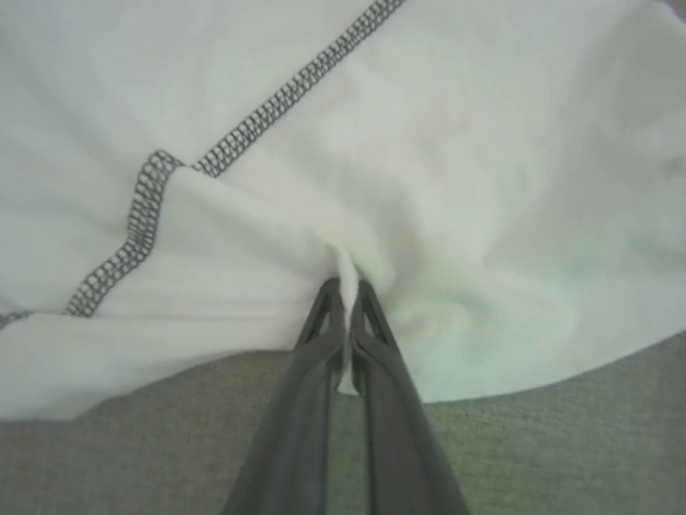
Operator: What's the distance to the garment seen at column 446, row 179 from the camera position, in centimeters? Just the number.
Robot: 11.1
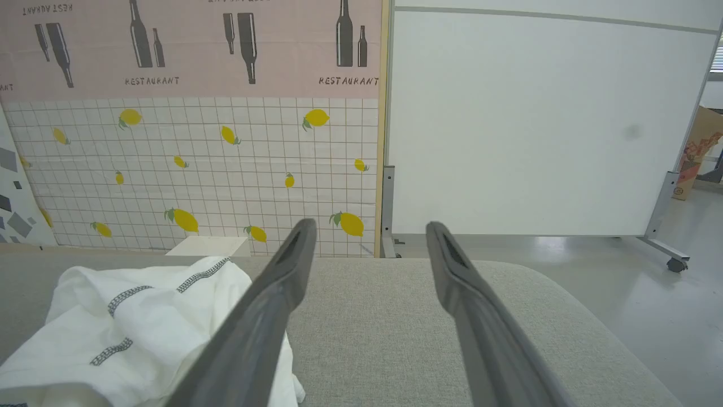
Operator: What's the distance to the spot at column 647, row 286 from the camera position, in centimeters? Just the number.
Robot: 95.1
